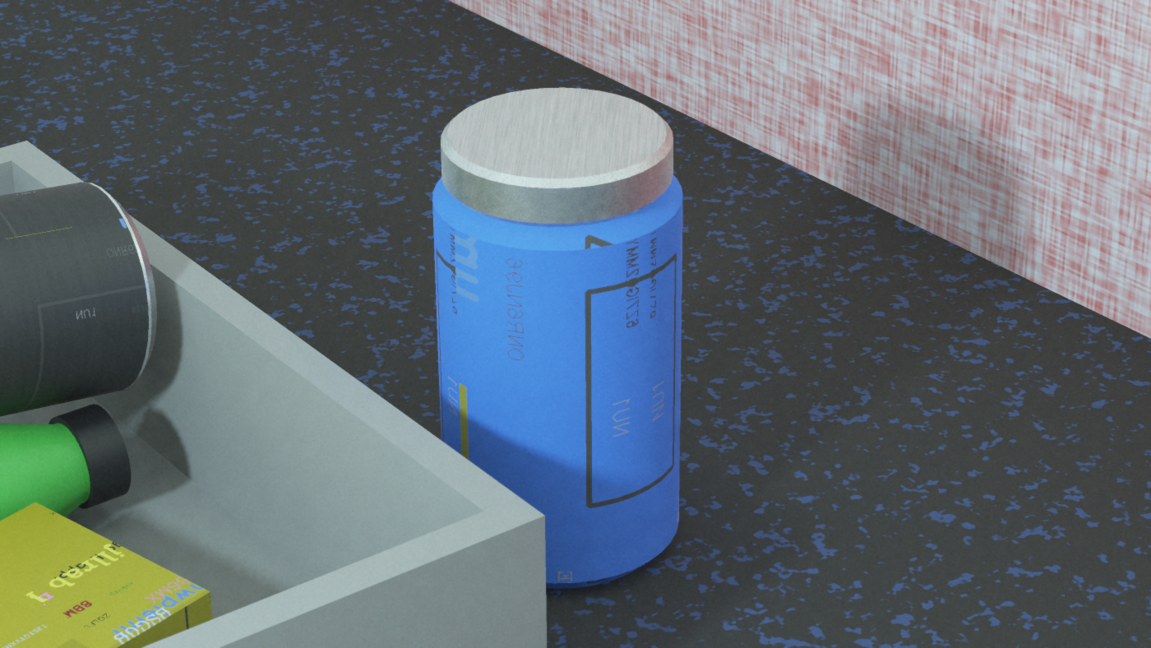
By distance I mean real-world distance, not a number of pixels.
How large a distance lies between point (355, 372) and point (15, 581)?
0.20m

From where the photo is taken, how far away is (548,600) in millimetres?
818

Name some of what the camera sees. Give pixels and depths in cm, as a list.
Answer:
- jar (565, 318): 77.2 cm

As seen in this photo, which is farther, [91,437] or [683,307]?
[683,307]

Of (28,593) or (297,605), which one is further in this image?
(28,593)

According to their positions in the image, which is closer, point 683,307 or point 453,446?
point 453,446

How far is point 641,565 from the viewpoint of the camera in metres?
0.82

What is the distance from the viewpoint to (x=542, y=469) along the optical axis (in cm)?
79.6

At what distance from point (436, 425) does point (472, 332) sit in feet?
0.42

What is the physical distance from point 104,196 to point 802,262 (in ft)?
0.95

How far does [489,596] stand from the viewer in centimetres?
71.9

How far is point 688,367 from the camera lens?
942 millimetres

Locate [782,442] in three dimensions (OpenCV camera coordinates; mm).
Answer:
(68, 39, 897)

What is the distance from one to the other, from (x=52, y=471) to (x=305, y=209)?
0.838 feet

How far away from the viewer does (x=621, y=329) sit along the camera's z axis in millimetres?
779

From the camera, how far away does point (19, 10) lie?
1.24 meters

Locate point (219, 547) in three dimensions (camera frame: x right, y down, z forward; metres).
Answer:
(-0.110, 0.069, 0.839)

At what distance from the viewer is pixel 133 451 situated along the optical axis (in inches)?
35.04
